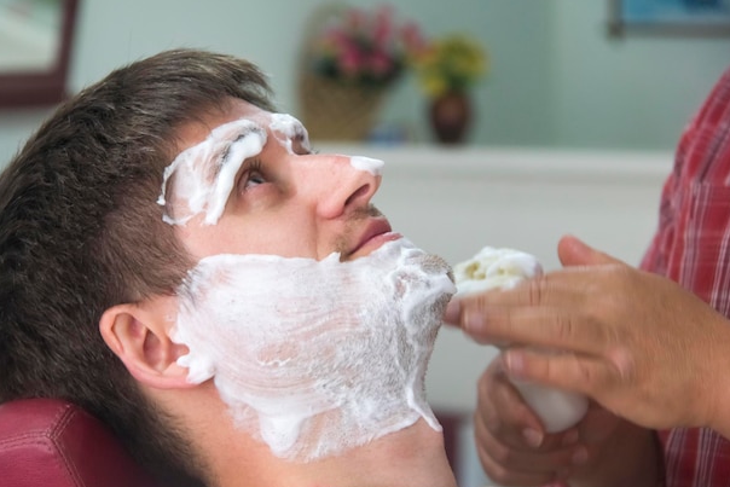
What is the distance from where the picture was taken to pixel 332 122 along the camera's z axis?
3.56 m

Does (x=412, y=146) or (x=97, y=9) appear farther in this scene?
(x=412, y=146)

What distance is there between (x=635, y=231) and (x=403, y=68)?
1.10 metres

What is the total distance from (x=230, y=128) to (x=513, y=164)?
2.09 meters

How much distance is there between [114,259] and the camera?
45.3 inches

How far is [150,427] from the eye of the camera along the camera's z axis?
48.2 inches

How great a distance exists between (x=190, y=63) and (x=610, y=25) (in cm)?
309

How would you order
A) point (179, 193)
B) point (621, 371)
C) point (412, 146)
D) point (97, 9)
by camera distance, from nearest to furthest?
point (621, 371) → point (179, 193) → point (97, 9) → point (412, 146)

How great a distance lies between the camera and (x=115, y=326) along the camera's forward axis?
114 centimetres

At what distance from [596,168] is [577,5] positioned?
126 centimetres

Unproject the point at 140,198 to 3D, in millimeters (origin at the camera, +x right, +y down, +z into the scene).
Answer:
(-271, -54, 1153)

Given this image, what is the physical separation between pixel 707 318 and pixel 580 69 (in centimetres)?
326

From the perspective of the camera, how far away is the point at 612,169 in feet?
10.0

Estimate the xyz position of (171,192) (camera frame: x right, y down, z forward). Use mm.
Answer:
(-234, -61, 1150)

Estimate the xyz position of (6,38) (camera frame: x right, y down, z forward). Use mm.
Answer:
(-977, -560, 2600)

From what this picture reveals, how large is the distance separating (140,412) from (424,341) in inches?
15.0

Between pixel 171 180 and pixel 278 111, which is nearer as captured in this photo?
pixel 171 180

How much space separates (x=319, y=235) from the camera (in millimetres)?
1149

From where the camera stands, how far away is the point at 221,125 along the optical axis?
119 centimetres

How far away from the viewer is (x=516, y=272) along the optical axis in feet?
4.00

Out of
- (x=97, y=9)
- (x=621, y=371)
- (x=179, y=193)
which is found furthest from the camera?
(x=97, y=9)

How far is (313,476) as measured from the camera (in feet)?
3.73
